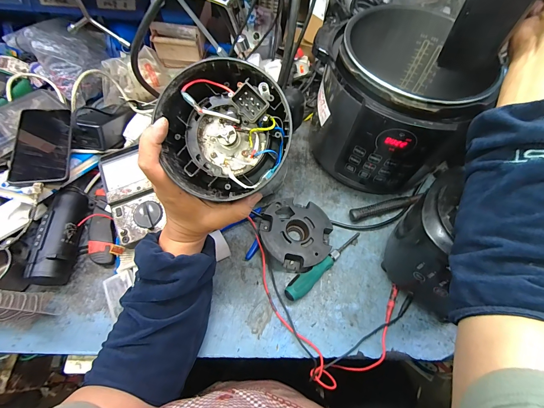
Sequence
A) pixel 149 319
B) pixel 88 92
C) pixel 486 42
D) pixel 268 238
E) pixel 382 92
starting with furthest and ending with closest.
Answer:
pixel 88 92 > pixel 268 238 > pixel 382 92 > pixel 149 319 > pixel 486 42

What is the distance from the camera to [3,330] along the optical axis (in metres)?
0.400

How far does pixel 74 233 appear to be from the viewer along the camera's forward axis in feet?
1.451

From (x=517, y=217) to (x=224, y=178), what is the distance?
0.279 meters

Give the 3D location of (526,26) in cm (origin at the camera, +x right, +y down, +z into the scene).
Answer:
(26.8, -18.7, 28.3)

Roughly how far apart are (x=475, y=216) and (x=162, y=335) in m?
0.377

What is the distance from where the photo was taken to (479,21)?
0.864 feet

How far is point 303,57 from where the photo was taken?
620 millimetres

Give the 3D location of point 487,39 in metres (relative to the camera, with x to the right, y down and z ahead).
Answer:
(0.218, -0.166, 0.271)

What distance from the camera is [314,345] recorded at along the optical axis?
1.361 ft

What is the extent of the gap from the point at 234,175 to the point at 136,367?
257 mm

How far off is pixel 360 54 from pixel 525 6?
11.79 inches

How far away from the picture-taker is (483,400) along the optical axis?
0.627 ft

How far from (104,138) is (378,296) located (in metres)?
0.565

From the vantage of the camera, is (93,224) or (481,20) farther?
(93,224)

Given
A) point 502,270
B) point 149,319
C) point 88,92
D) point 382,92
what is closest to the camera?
point 502,270

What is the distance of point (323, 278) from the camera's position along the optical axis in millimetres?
469

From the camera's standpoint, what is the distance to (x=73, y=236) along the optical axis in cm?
44.0

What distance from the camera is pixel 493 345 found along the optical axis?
0.680ft

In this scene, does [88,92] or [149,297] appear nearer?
[149,297]

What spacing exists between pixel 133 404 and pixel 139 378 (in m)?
0.026

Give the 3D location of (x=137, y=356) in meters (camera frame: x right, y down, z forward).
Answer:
(-0.161, 0.183, 0.322)

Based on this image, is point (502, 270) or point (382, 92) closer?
point (502, 270)
